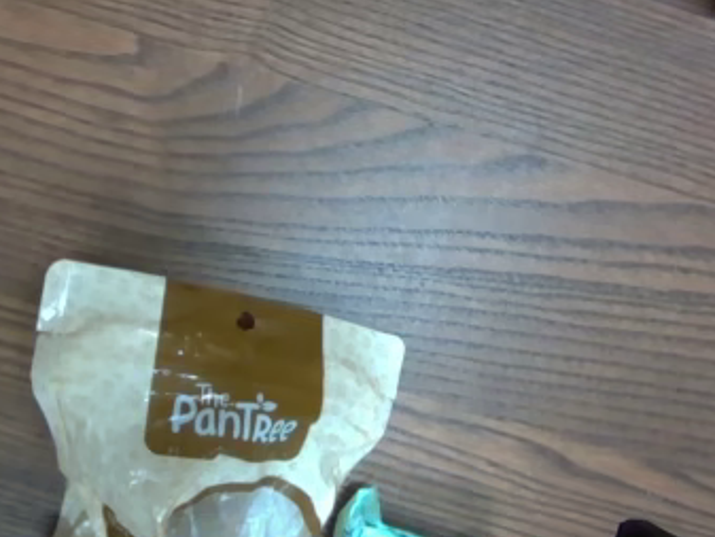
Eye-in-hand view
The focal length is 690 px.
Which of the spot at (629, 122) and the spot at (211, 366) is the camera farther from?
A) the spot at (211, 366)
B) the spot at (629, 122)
B)
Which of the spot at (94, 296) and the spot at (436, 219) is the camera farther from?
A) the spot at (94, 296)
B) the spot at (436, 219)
B)
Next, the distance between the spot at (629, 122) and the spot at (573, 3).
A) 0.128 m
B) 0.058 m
B)
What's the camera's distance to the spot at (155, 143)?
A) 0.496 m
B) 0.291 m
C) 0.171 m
B)
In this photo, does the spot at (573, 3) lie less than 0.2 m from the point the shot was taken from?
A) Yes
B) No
B)
